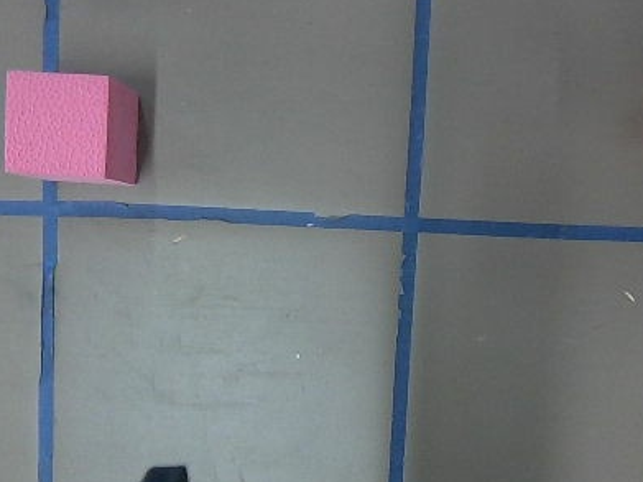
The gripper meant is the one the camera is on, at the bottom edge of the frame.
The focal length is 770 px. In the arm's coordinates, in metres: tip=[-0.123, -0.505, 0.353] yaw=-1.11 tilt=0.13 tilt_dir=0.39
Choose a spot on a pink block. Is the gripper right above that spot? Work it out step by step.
Pink block: pixel (68, 122)
Where the gripper would land: (391, 309)
Offset right in the picture ≈ -0.186 m
Offset up in the picture ≈ 0.119 m
Picture right, in the arm's axes = (cos(yaw), sin(yaw)) = (cos(-1.11), sin(-1.11)) = (0.445, -0.896)
Picture up, in the arm's axes = (-sin(yaw), cos(yaw)) = (0.896, 0.445)
Move = offset right · picture right + offset up · picture up = -0.186 · (0.445, -0.896) + 0.119 · (0.896, 0.445) = (0.024, 0.220) m
Target = tip + move = (-0.123, -0.505) + (0.024, 0.220) = (-0.099, -0.285) m
Distance to move = √(0.024² + 0.220²) = 0.221 m
Lined up (within 0.02 m)? 0.221 ≥ 0.02, so no
